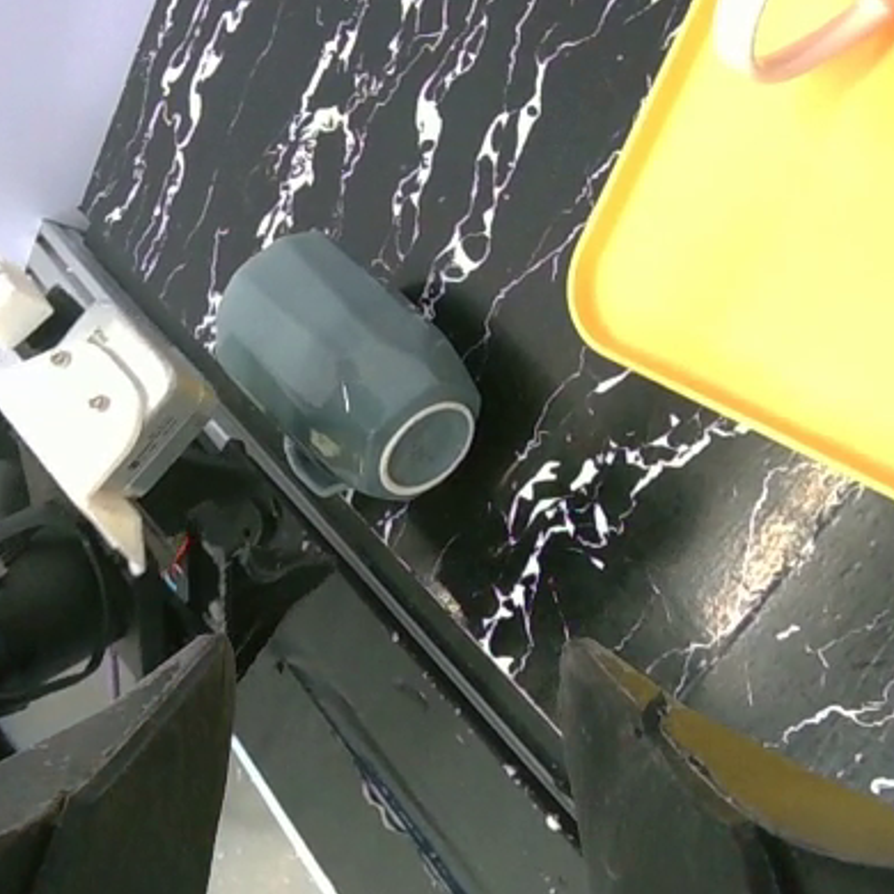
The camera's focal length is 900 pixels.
Would the test x < width / 2 evaluate to true for the handle near 867,17?
No
Which side of the handle near 867,17 do I put my fingers on to slide it farther from the gripper, left or right, in the camera view?
Left
Starting from the middle of the photo, should the arm slide left or right to touch the yellow tray near 867,257?
Right
